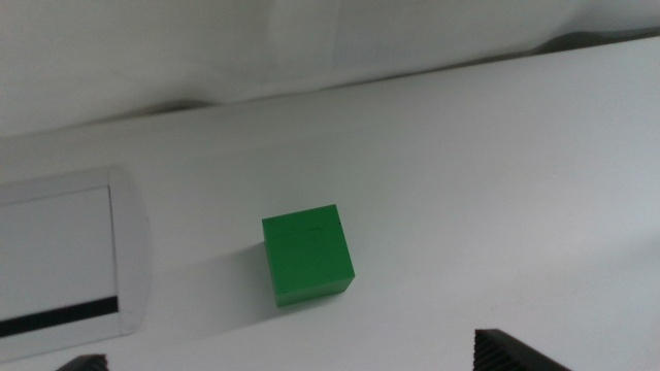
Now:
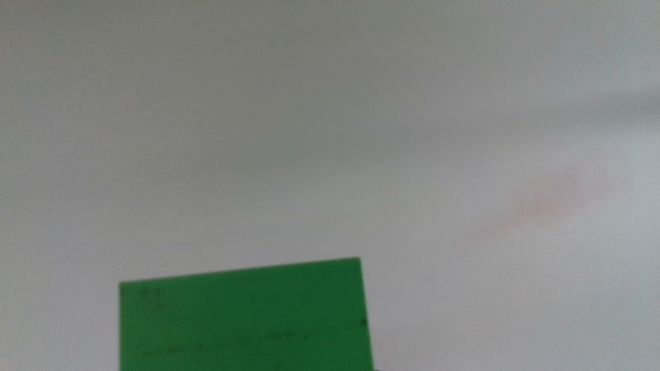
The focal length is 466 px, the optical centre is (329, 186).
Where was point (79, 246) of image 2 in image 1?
out of view
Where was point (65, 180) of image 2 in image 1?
out of view
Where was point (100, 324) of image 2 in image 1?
out of view
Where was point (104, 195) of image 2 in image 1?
out of view
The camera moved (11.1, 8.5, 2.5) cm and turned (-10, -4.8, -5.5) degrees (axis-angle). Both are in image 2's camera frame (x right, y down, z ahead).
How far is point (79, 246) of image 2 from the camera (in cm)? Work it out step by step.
Match in image 1: out of view, so can't triangulate
Estimated depth: about 30.8 cm
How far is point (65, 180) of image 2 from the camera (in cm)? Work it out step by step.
Match in image 1: out of view, so can't triangulate
Estimated depth: about 31.6 cm
